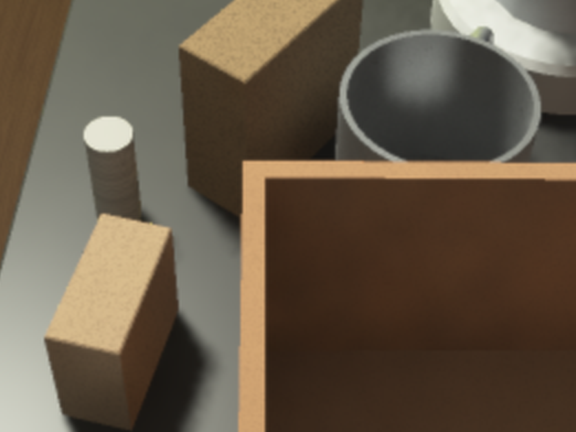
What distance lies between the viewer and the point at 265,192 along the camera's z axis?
1.572ft

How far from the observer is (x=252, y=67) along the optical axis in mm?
547

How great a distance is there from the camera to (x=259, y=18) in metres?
0.567

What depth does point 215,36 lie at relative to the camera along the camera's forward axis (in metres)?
0.559

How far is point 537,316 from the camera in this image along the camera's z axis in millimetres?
544

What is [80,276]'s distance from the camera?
51.7cm

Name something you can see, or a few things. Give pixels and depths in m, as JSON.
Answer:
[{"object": "cylinder", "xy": [113, 168], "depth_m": 0.575}, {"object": "box", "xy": [268, 73], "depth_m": 0.554}]

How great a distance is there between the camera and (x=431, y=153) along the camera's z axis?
25.07 inches
